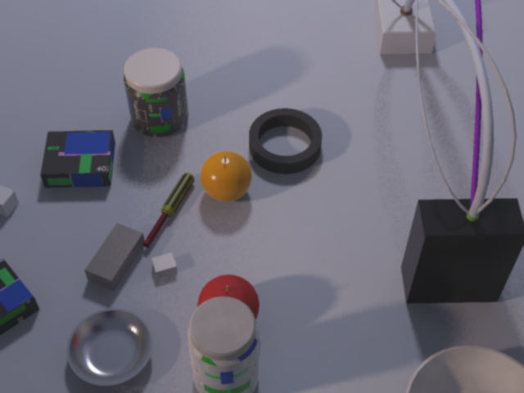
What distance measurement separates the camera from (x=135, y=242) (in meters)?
1.012

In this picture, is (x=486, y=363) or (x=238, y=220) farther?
(x=238, y=220)

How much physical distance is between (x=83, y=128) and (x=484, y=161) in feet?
1.921

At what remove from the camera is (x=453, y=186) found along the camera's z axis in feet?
3.608

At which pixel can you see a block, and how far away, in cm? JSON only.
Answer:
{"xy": [164, 264], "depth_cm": 100.5}

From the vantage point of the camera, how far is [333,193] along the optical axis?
1092mm

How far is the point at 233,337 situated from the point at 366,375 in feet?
0.640

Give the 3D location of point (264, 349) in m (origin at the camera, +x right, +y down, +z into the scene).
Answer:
(0.003, 0.179, 0.951)

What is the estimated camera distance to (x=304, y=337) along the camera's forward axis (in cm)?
96.1

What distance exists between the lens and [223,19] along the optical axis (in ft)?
4.287

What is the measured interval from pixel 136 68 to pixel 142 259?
262 millimetres

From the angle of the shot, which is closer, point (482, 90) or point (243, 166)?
point (482, 90)

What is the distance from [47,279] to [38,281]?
11mm

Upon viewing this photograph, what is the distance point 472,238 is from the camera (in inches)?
34.54

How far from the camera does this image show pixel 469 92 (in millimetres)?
1208

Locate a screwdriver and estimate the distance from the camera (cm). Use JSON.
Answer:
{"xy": [171, 205], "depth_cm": 105.9}

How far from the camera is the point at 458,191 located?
1095 millimetres

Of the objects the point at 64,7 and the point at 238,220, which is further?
the point at 64,7

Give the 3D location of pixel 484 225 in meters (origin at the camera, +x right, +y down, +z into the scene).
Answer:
(0.242, 0.032, 0.882)
